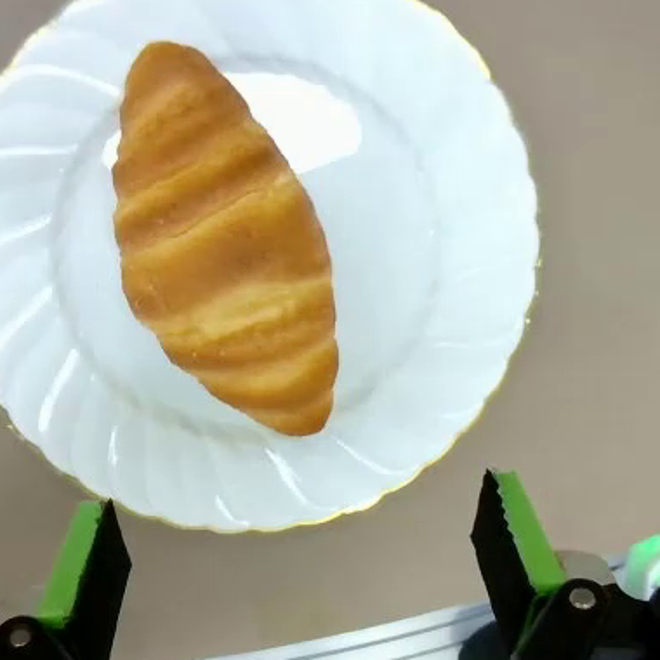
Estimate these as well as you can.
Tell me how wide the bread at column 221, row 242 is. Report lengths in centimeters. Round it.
7 centimeters

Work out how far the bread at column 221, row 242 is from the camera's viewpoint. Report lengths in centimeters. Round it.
It's 19 centimeters away.

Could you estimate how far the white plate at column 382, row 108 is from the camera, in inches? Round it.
I'd estimate 8 inches.

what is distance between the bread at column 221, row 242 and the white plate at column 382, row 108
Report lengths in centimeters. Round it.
~8 centimeters

